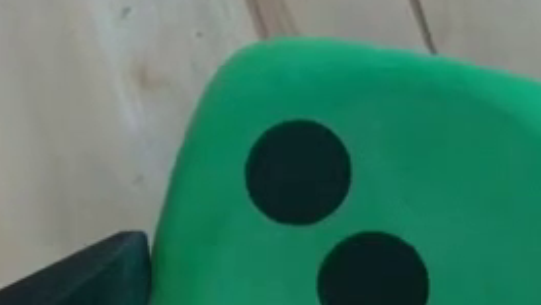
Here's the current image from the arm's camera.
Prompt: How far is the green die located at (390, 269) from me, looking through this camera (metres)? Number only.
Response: 0.103

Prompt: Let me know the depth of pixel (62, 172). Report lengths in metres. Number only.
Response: 0.198

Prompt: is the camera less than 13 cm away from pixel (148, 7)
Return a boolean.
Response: false

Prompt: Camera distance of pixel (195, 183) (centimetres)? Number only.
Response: 11.0

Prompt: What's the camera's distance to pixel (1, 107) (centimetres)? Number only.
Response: 20.3

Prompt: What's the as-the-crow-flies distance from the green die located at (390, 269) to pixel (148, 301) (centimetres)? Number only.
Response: 3.9

